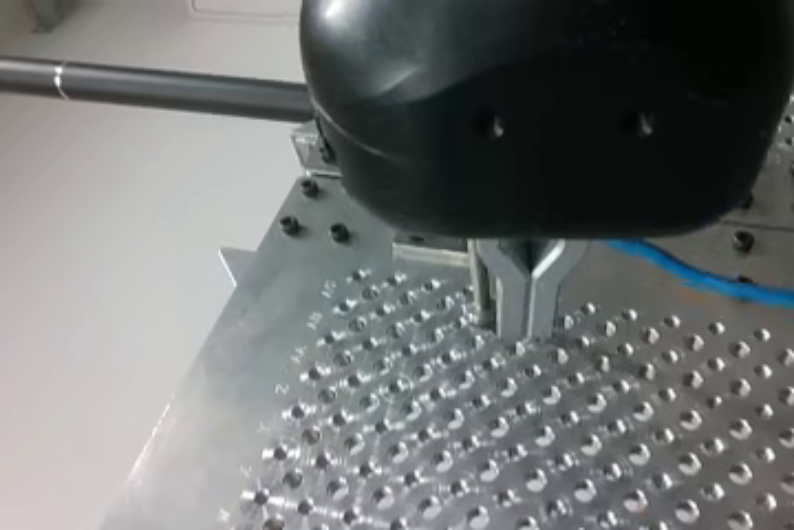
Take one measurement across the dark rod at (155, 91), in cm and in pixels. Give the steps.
Real size ≈ 2.7 cm
Edge pixels: (154, 106), (158, 70)
Size in pixels = √((158 − 154)² + (106 − 70)²) = 36 px
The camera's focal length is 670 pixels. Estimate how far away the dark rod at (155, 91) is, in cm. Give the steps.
Distance = focal length × real size ÷ size in pixels = 670 × 2.7 ÷ 36 = 50.3 cm
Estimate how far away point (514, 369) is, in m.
0.308
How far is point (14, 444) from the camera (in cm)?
114.7
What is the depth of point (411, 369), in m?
0.313
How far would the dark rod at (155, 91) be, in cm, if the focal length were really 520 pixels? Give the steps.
Distance = focal length × real size ÷ size in pixels = 520 × 2.7 ÷ 36 = 39.0 cm
